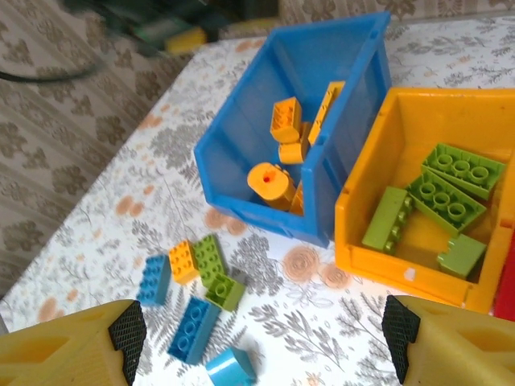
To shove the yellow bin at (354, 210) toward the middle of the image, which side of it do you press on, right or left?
right
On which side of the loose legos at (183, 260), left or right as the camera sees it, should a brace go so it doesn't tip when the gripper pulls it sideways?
right
